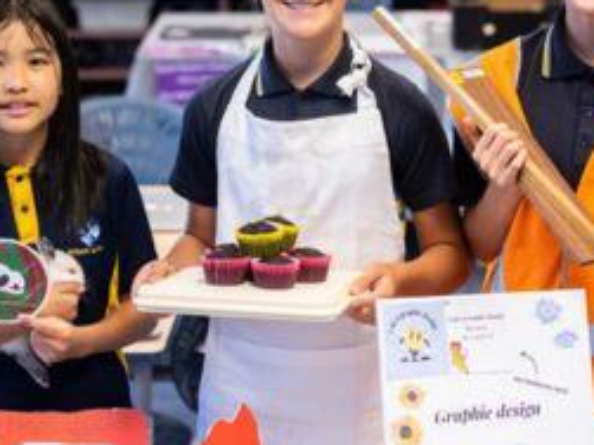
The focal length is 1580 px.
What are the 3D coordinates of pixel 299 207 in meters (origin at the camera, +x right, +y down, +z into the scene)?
(0.00, -0.02, 2.04)

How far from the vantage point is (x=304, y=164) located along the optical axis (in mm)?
2029

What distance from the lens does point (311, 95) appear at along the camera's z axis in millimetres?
2039

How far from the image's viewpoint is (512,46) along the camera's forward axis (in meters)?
2.09

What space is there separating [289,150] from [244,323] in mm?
240

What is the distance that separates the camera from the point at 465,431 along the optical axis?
1.82 metres

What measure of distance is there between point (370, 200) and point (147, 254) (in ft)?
1.03

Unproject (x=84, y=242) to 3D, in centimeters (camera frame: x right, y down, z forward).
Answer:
(-28, 3, 206)

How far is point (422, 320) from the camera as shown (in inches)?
71.7

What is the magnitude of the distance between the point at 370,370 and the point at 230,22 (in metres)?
3.65

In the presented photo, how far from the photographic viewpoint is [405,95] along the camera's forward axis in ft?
6.72

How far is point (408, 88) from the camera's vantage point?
2052 millimetres

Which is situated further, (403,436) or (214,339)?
(214,339)

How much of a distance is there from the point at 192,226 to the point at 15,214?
25cm

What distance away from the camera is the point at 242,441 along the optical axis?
1.88 metres

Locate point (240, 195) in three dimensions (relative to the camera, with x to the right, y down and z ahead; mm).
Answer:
(-74, -36, 2063)

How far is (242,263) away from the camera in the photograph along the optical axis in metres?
1.87

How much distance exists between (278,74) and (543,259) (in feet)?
1.37

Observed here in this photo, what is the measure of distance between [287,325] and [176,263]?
167 millimetres
